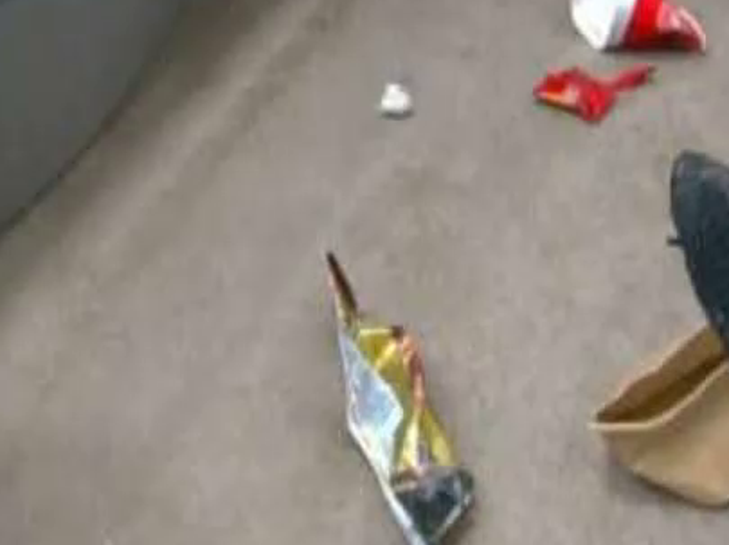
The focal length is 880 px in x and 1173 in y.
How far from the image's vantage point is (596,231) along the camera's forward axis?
2.681 feet

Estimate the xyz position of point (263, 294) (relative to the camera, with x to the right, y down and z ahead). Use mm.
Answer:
(-94, 15, 792)

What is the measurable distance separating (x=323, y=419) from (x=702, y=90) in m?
0.506

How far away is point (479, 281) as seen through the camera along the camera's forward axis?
78.5 cm

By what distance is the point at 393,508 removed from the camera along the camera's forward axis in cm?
63.1

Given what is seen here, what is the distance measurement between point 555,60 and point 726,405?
0.435 m

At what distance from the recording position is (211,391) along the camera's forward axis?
0.718 m

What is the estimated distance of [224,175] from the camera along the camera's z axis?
909 mm

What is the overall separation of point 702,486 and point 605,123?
36.8cm

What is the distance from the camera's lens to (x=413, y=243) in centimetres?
82.2

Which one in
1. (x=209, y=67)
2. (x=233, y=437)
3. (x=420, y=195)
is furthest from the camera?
(x=209, y=67)

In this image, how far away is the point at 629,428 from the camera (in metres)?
0.610

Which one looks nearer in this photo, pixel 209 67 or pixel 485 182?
pixel 485 182

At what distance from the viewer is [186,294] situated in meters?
0.799

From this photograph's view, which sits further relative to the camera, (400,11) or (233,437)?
(400,11)

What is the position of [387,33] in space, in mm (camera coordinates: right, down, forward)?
(25, -218, 1065)

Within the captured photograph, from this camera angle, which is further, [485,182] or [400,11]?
[400,11]

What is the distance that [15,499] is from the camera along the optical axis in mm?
660

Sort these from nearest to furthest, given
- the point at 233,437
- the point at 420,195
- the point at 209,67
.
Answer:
the point at 233,437, the point at 420,195, the point at 209,67

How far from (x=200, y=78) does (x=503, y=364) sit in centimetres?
49.4

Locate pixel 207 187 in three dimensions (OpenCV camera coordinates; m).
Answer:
(-0.165, -0.066, 0.898)

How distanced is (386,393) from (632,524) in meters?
0.177

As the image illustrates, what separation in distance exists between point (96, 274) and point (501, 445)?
1.309ft
